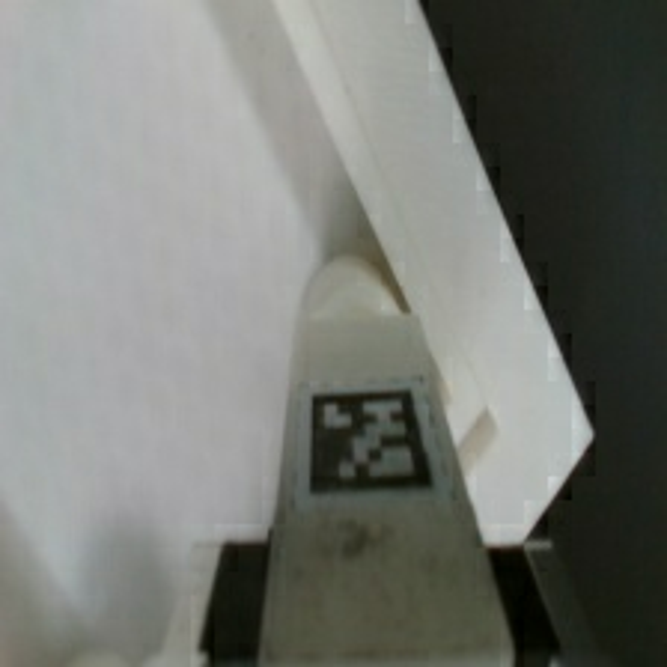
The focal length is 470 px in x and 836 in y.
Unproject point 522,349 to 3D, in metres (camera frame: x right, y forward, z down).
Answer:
(0.050, 0.128, 0.003)

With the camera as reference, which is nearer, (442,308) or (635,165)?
(442,308)

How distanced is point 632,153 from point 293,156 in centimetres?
10.8

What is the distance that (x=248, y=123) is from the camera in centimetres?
14.2

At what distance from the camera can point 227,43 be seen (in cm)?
13.8

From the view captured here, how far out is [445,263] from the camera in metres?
0.124

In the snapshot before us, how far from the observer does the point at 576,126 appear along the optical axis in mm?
148

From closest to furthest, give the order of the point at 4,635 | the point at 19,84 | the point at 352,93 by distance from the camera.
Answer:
the point at 352,93 → the point at 19,84 → the point at 4,635

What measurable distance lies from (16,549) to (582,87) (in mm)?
200

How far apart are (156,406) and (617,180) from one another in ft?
0.503

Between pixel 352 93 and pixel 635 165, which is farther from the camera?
pixel 635 165

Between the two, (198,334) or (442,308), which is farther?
(198,334)

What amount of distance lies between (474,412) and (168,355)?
3.70 inches

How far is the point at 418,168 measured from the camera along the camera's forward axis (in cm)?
12.0

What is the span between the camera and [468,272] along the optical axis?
124 mm

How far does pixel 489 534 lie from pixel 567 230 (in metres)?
0.062

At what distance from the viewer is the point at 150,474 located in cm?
15.4

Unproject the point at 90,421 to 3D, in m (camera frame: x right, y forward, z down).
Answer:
(-0.079, 0.151, 0.017)

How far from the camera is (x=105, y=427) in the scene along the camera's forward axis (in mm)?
151

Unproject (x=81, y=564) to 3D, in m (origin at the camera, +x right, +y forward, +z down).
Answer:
(-0.085, 0.157, 0.044)

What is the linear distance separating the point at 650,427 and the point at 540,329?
0.222ft

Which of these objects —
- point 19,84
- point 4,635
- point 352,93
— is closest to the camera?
point 352,93

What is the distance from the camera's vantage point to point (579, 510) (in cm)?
16.7
